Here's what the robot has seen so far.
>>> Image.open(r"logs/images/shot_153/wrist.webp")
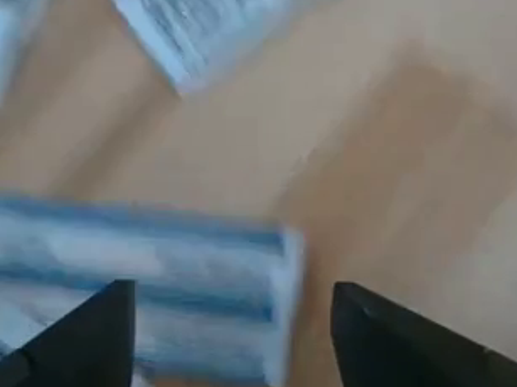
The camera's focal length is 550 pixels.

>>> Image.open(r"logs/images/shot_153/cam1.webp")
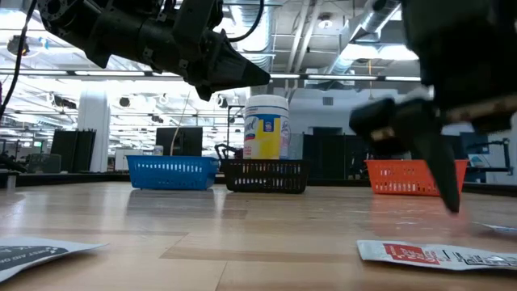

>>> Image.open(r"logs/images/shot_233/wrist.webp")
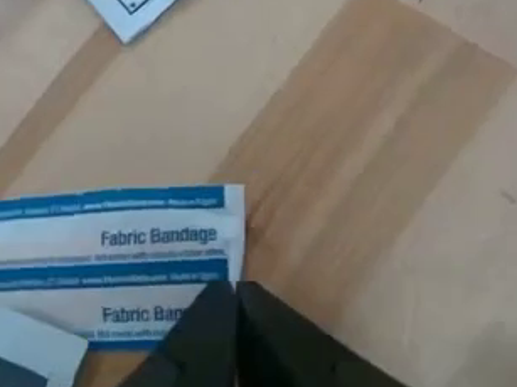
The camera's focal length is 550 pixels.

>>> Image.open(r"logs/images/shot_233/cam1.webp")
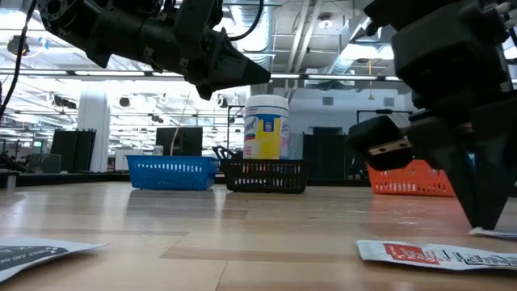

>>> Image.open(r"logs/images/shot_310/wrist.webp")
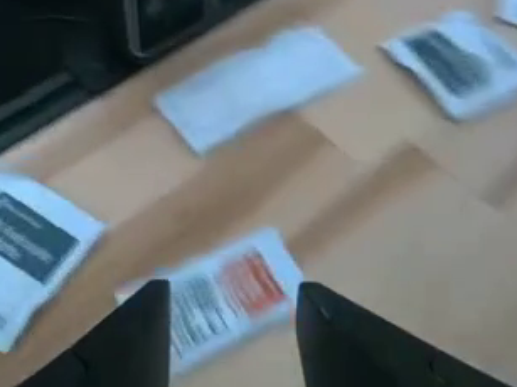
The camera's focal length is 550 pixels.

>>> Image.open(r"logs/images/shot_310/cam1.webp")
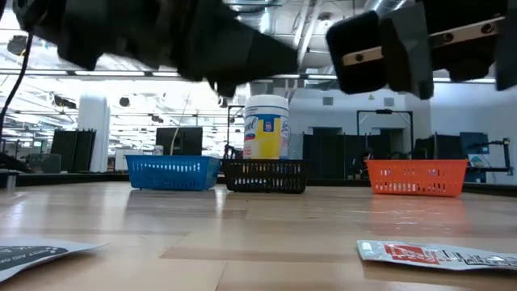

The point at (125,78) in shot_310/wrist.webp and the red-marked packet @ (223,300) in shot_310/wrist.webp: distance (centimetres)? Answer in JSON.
{"answer_cm": 10.8}

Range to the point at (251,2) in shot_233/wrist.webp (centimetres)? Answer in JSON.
{"answer_cm": 11.8}

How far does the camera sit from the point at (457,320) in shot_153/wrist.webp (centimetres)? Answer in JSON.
{"answer_cm": 11.8}

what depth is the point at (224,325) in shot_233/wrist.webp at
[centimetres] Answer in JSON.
{"answer_cm": 8.3}

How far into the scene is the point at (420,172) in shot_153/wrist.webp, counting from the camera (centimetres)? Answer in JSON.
{"answer_cm": 12.5}

